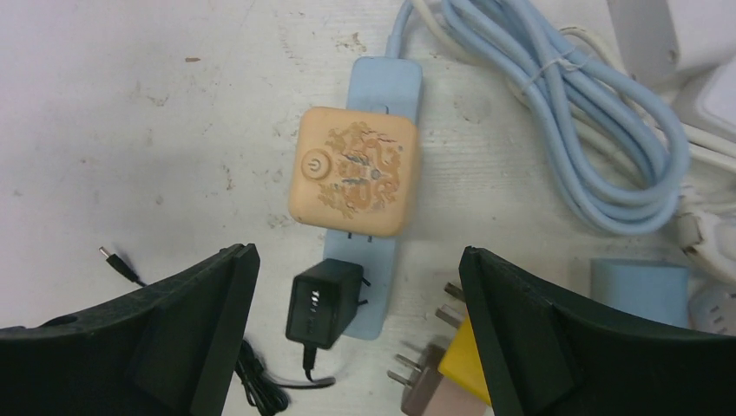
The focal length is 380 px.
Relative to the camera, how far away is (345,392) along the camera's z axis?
0.869 ft

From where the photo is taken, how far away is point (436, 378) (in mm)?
227

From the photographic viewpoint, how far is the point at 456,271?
0.815ft

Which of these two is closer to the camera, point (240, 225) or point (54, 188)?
point (240, 225)

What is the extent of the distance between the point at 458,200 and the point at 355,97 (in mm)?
94

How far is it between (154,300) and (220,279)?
2.7cm

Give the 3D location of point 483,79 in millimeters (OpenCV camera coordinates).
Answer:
(76, -83, 243)

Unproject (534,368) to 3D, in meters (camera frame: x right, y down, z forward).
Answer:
(0.040, 0.038, 0.087)

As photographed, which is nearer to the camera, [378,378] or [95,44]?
[378,378]

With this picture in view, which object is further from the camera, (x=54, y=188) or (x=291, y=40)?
(x=54, y=188)

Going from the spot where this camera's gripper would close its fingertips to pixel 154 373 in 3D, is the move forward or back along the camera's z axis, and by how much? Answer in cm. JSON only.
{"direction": "back", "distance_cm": 7.0}

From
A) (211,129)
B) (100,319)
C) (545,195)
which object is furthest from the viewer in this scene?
(211,129)

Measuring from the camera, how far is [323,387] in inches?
10.45

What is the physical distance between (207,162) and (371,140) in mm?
164

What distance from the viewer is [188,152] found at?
285 millimetres

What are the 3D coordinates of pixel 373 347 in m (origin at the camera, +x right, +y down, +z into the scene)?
(0.006, 0.097, 0.260)

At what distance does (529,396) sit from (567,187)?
0.147 metres

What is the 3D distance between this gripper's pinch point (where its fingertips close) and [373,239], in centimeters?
8.2

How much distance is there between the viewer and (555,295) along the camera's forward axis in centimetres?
9.3

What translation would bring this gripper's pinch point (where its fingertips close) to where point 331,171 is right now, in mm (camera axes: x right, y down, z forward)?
(-12, -35, 24)

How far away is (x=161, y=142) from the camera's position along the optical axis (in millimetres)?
289

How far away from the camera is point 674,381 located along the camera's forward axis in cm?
5.0

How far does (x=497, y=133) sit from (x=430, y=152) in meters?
0.044

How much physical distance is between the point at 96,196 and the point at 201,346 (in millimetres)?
268

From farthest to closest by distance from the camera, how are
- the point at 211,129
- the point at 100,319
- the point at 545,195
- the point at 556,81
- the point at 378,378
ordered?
1. the point at 211,129
2. the point at 378,378
3. the point at 545,195
4. the point at 556,81
5. the point at 100,319

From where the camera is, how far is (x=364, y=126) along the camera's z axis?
17.1 centimetres

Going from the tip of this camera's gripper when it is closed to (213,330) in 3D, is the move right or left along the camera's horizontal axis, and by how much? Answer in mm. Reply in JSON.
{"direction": "left", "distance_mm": 41}
